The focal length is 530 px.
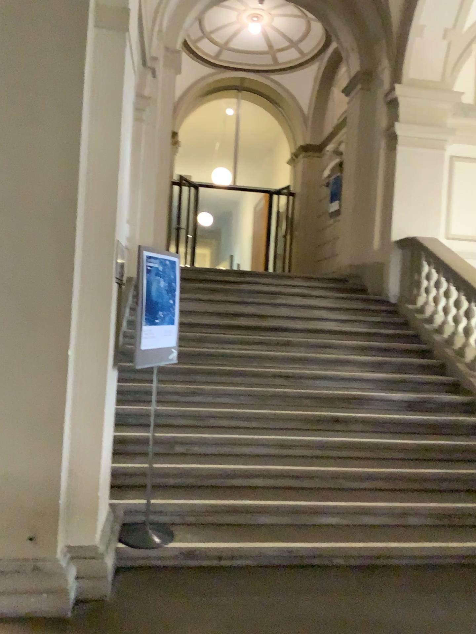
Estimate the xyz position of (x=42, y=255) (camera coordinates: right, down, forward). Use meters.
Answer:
(-1.00, -0.28, 2.71)

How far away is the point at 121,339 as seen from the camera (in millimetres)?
3244

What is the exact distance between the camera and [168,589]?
9.68ft

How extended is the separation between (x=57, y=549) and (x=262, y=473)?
1.67 m

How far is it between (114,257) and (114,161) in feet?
1.78

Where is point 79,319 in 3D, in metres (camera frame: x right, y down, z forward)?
(-0.86, 0.05, 2.88)

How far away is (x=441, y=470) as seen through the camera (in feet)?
13.8

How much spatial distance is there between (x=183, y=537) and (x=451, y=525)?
1877 mm

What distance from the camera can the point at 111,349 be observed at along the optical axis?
3.07 metres

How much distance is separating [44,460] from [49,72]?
6.59 feet

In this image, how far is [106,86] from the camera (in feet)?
9.56

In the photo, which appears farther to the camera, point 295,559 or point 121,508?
point 121,508

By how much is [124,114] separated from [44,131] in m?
0.49

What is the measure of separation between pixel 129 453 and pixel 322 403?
1868mm

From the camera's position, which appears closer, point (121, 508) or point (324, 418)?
point (121, 508)

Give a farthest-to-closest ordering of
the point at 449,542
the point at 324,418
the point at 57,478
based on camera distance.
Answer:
the point at 324,418 → the point at 449,542 → the point at 57,478

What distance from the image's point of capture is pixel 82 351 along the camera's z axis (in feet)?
9.46

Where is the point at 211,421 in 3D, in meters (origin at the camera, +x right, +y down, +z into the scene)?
(-0.22, 0.94, 4.44)

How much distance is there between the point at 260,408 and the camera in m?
4.68

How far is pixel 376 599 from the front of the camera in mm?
2965

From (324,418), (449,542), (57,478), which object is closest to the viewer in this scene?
(57,478)

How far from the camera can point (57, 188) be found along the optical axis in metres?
2.73

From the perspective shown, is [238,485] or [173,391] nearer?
[238,485]
